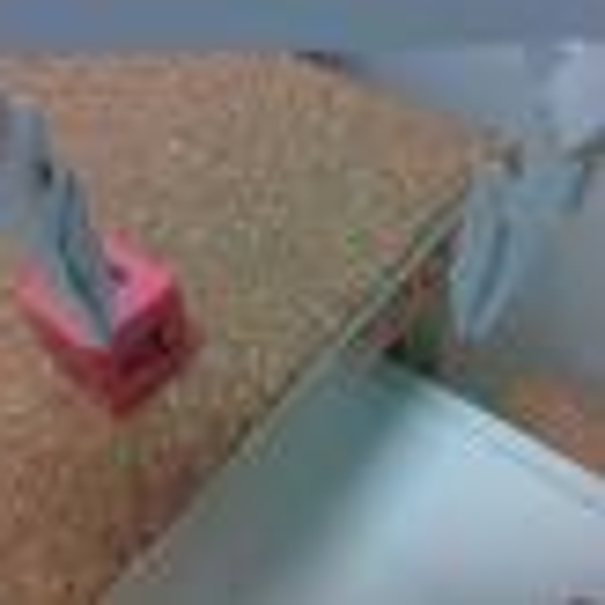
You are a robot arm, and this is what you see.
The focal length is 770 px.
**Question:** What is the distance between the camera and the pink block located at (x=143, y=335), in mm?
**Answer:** 240 mm

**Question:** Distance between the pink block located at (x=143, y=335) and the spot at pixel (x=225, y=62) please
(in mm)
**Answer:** 181 mm

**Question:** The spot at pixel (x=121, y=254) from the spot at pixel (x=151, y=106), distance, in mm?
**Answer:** 129 mm

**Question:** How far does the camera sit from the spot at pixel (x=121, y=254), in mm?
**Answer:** 247 mm

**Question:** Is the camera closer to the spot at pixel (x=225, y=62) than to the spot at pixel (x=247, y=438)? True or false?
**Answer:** false

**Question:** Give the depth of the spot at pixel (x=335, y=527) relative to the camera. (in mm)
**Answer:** 345 mm

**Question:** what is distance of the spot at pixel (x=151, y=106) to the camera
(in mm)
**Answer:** 353 mm

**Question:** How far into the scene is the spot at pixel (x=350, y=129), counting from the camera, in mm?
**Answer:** 335 mm

